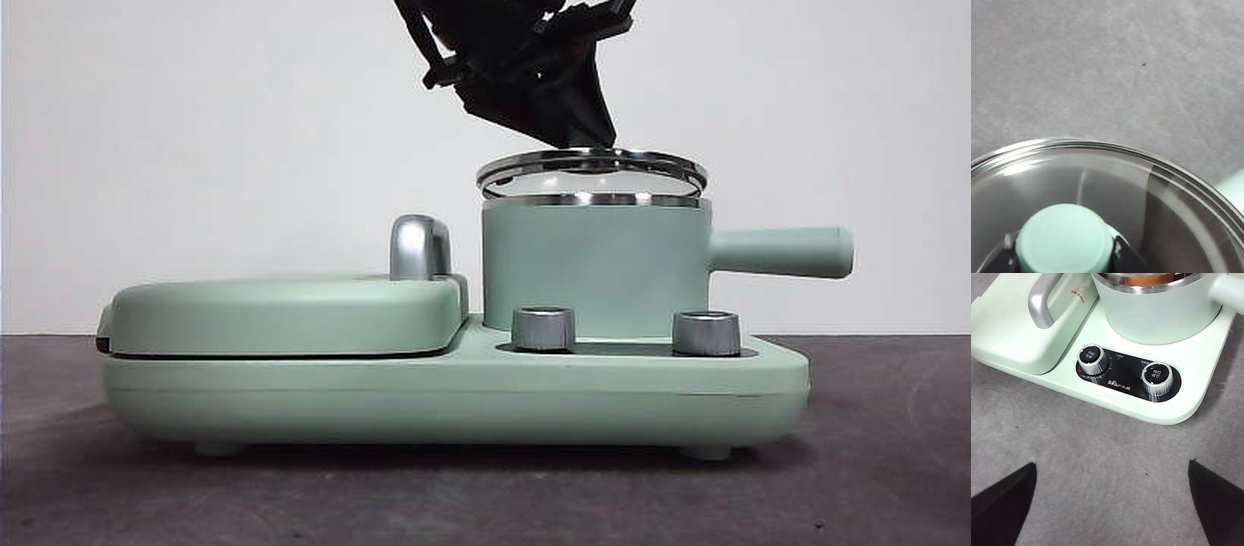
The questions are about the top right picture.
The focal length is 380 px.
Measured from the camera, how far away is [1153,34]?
48.9cm

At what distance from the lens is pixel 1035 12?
1.637 ft

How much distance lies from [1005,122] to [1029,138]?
34 millimetres

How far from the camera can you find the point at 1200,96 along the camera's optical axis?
1.414 feet

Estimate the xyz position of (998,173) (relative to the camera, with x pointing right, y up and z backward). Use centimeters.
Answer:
(-5.3, -1.8, -17.9)

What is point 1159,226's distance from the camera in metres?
0.175

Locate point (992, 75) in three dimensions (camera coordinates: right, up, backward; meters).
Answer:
(-0.130, 0.070, -0.424)

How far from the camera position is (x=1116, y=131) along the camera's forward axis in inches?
15.41

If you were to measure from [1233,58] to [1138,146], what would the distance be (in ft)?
0.584

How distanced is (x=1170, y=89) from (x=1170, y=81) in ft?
0.039

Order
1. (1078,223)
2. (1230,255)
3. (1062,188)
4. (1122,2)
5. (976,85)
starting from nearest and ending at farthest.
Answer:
(1078,223)
(1230,255)
(1062,188)
(976,85)
(1122,2)

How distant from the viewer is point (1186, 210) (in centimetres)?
17.4

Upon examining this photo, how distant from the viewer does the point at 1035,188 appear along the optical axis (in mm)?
184

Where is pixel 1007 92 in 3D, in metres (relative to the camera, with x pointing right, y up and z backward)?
(-0.109, 0.048, -0.410)

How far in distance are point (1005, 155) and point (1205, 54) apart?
0.351 m

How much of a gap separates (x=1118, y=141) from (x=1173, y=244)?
21.9 centimetres

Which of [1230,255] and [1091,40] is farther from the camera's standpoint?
[1091,40]

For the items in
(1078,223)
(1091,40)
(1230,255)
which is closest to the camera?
(1078,223)

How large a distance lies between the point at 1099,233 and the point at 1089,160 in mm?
79

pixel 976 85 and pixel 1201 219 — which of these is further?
pixel 976 85

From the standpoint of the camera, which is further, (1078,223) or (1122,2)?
(1122,2)

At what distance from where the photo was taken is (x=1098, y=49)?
46.6 cm

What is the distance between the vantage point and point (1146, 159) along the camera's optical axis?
7.36 inches
